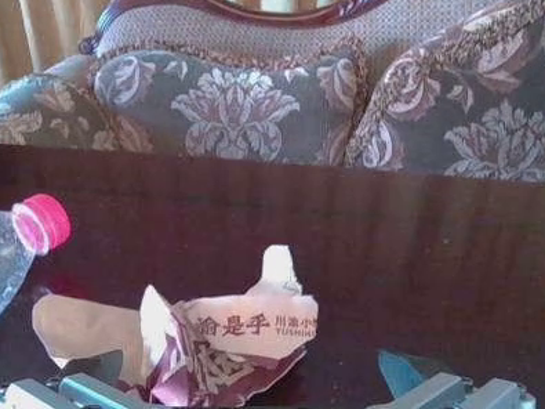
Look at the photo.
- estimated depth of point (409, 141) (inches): 50
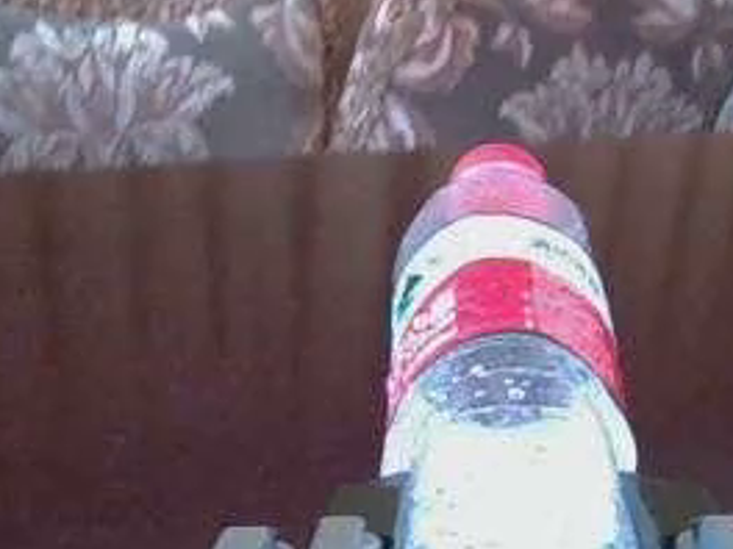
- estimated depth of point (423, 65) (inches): 55
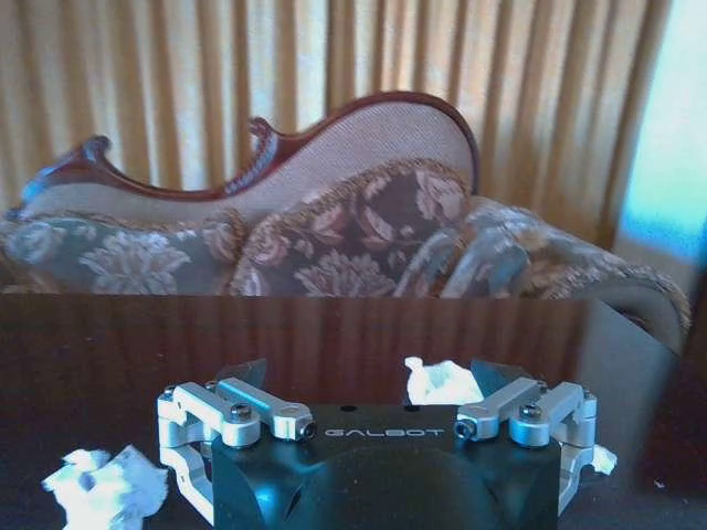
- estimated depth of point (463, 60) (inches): 79
